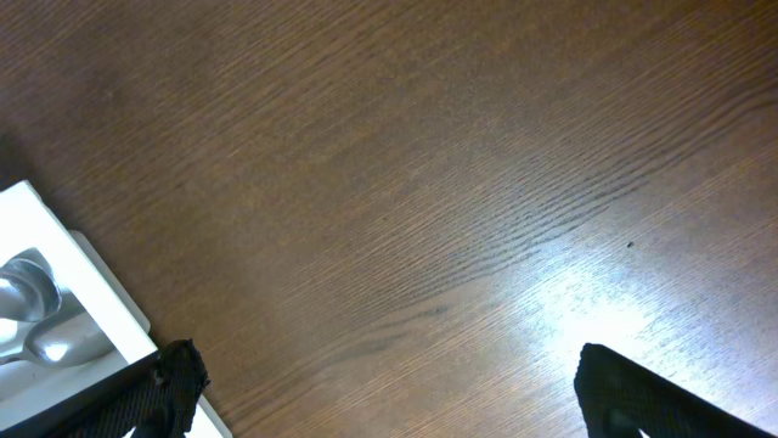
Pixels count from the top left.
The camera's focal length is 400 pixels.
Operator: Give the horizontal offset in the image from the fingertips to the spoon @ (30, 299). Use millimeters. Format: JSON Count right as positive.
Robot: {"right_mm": -219}
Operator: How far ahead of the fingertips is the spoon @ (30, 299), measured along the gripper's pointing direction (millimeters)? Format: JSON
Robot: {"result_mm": 124}
